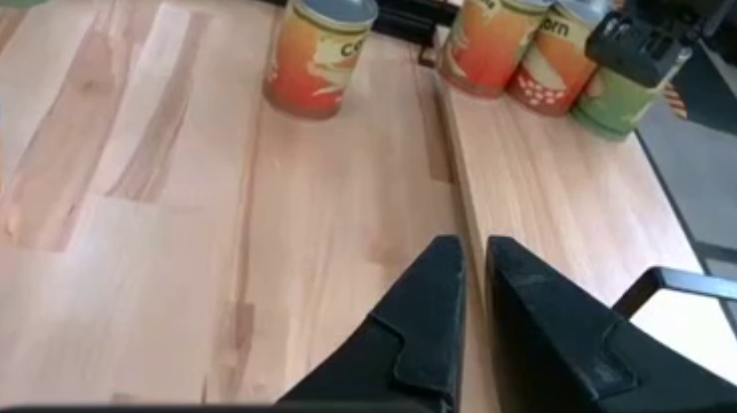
**Find the depth of pixel <133, 49>. (in cm) Answer in JSON.**
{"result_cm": 53.2}

**Find the depth of pixel <71, 75>. (in cm) Answer in JSON.**
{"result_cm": 49.1}

**Find the depth of pixel <111, 59>. (in cm) Answer in JSON.**
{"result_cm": 51.6}

**Find the depth of pixel <428, 321>. (in cm) Answer in JSON.**
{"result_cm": 7.5}

**Find the depth of pixel <121, 303>. (in cm) Answer in JSON.**
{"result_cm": 38.2}

**Find the depth of pixel <615, 269>. (in cm) Answer in JSON.**
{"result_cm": 46.4}

